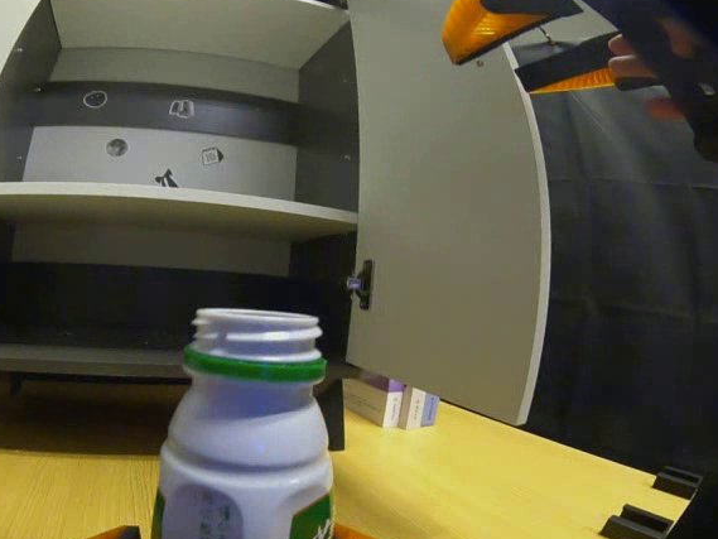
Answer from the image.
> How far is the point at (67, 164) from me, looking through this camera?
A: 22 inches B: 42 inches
A: 22 inches
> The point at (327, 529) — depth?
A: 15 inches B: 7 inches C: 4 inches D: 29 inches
C: 4 inches
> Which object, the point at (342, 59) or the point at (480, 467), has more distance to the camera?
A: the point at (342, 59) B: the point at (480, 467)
A: the point at (342, 59)
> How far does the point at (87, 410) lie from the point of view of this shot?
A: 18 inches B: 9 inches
A: 18 inches
